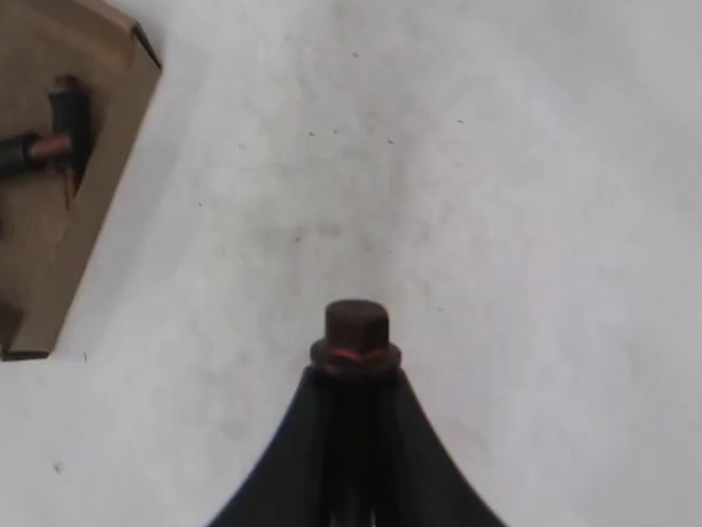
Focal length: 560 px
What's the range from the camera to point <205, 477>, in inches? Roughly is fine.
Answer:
11
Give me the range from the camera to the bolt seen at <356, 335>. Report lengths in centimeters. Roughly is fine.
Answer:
11
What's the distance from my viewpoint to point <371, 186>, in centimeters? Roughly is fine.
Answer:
31
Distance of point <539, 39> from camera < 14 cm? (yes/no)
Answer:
No
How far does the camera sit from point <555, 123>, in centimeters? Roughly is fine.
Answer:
31
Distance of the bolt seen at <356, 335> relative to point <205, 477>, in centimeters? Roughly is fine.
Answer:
22
